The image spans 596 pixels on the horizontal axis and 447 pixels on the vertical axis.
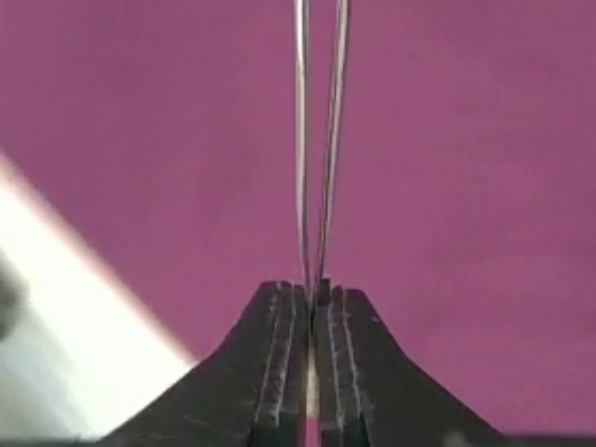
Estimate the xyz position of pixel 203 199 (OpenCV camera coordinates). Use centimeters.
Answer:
(-4.5, -1.2, 40.3)

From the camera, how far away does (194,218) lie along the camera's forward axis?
41.1 centimetres

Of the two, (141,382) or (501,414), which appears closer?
(501,414)

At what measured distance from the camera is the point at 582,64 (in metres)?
0.276

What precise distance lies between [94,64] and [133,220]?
0.269 feet

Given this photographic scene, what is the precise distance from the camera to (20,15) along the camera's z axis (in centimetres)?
44.9

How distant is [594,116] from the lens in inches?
10.98

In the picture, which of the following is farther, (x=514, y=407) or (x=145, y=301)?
(x=145, y=301)

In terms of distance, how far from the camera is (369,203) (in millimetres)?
345

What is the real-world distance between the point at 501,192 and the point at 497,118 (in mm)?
28

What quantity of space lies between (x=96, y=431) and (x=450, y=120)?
321 millimetres

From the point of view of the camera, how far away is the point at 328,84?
34.0 centimetres

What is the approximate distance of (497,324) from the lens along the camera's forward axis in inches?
12.80

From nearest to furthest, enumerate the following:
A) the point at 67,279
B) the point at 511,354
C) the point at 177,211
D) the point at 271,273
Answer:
the point at 511,354
the point at 271,273
the point at 177,211
the point at 67,279

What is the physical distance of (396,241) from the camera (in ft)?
1.122

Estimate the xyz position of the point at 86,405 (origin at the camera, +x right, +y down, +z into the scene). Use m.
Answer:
(-0.129, 0.111, 0.519)

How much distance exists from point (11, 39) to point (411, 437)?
1.418ft

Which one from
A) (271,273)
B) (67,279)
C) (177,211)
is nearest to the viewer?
(271,273)

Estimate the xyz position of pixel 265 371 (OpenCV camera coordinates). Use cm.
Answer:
(-0.4, 1.7, 9.9)

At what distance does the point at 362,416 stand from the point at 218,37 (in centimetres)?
30.4

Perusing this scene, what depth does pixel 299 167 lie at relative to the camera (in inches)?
14.14

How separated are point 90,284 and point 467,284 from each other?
238mm

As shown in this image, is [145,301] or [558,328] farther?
[145,301]
